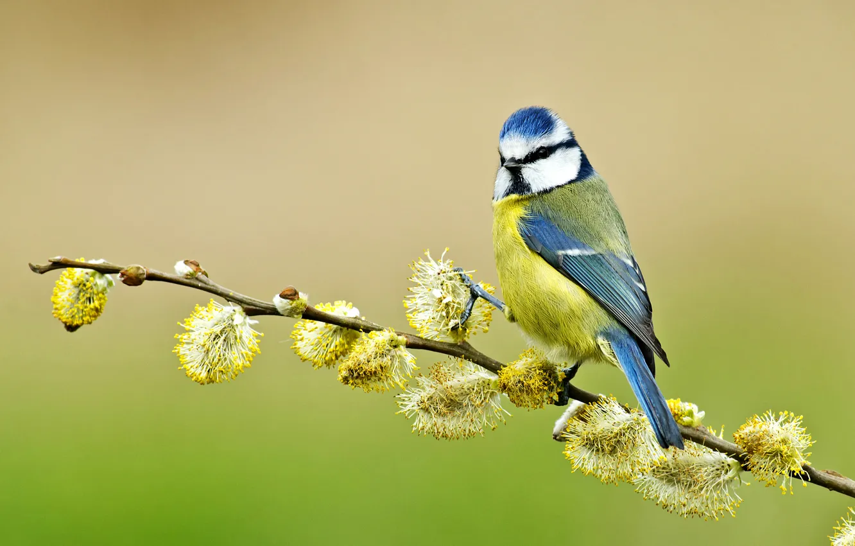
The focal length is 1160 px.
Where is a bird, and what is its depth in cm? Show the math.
Position in the image: (572, 260)
Edge pixels: (510, 116), (664, 448)
Size in the image = sqrt((664 - 510)^2 + (448 - 116)^2) = 366 px
Actual size: about 10.3 cm
Depth = focal length * actual size / size in the image = 1160 * 10.3 / 366 = 32.6 cm
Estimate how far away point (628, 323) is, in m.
0.312
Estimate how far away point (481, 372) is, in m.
0.286
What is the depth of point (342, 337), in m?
0.281
